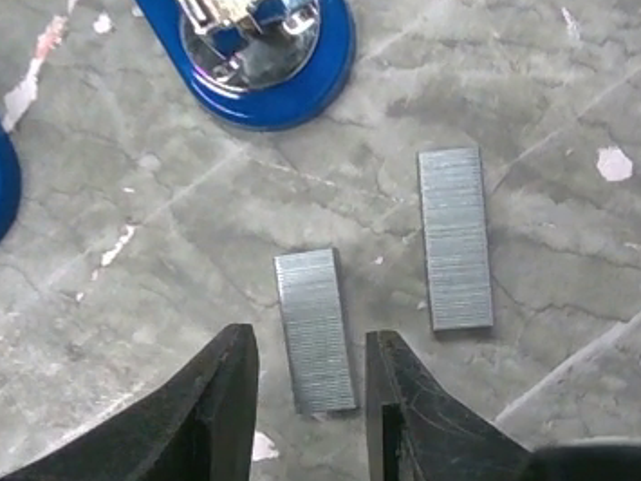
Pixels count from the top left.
### what depth is the surface at (174, 425) at
In cm, please. Answer in a sentence.
I'd estimate 9.6 cm.

### Need depth of the surface at (446, 136) from the camera. In cm, please. Answer in a sentence.
The depth is 16.2 cm.

### Is the surface at (241, 290) farther from the camera than the surface at (215, 431)?
Yep.

### Say the depth of the surface at (4, 6). In cm, please. Tell me briefly.
Depth: 17.3 cm.

### What's the distance between the surface at (174, 425) and the surface at (208, 158) in cm? Answer in a sentence.
That's roughly 8.3 cm.

### Say how far the surface at (607, 188) is from the surface at (4, 6). In cm, please. Tell me briefly.
approx 13.5 cm

### Estimate how far from the lens the surface at (208, 158) is. In cm, please. Tell me briefly.
About 16.8 cm.

### How far is the surface at (607, 188) from me, looking through this camera in cm? Tell me briefly.
About 15.8 cm.

